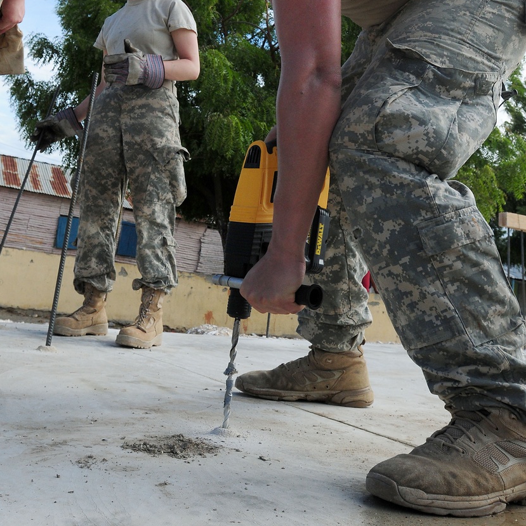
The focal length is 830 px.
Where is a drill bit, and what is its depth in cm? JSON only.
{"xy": [231, 375], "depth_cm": 164.4}
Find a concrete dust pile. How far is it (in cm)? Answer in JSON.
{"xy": [172, 447], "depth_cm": 142.4}
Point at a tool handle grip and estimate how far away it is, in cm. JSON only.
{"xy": [301, 295], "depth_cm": 137.0}
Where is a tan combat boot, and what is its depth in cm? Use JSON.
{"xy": [314, 380], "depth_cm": 194.1}
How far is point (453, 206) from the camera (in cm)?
131.3
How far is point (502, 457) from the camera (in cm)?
128.3
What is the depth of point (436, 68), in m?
1.389
